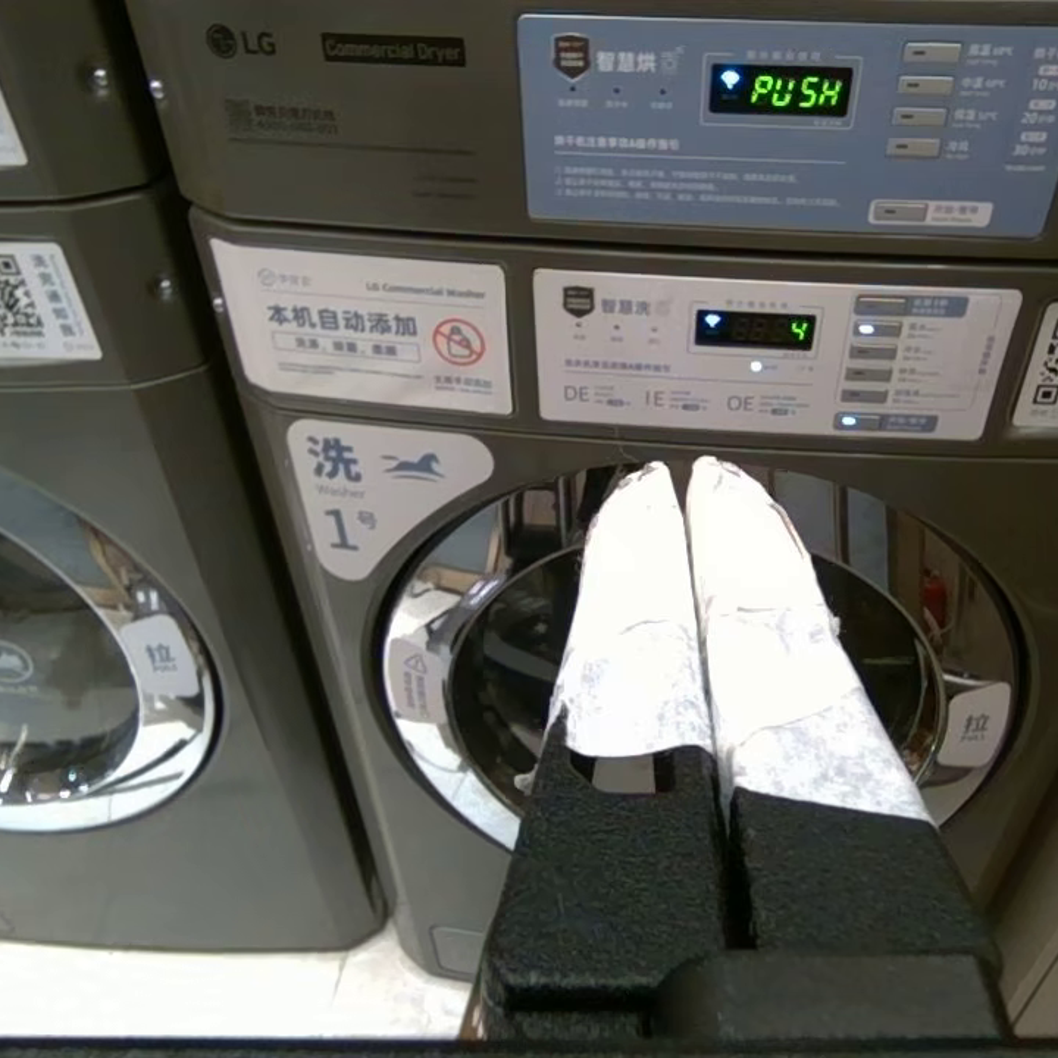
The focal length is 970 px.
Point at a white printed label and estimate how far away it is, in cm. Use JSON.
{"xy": [360, 328], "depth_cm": 60.3}
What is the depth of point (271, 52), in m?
0.50
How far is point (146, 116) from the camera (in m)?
0.59
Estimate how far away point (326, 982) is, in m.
1.22
